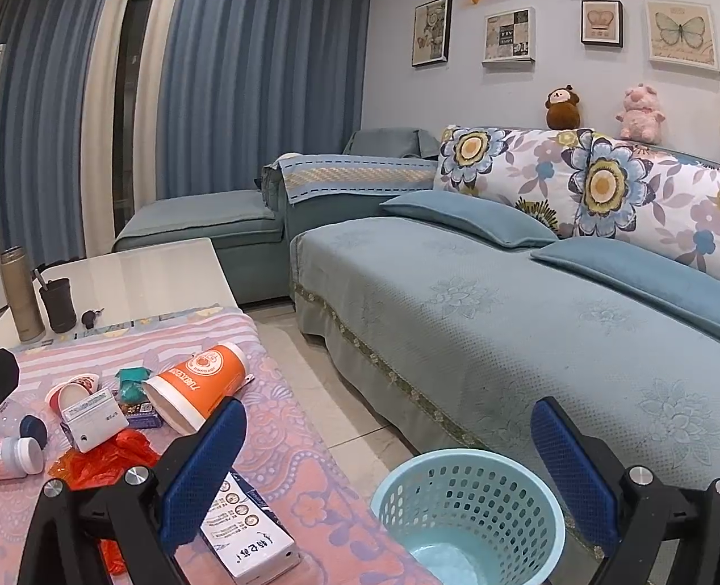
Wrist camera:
> Seen from the camera, which is farther off, the long carton at 248,534 or the blue sofa at 535,324? Reply in plain English.
the blue sofa
> Check whether the distance from the camera to the turquoise basket at 467,523 exceeds 0.4 meters.
yes
> The blue sofa at 535,324 is how far from the turquoise basket at 467,523? I need it in m. Reply in plain English.
Roughly 0.388 meters in a straight line.
> Let me know the depth of the surface at 113,456. I need it in m. Reply in plain English.
The surface at 113,456 sits about 0.216 meters away.
> Find the depth of the surface at 115,339. I need it in m. Reply in plain English.
Looks like 0.494 meters.
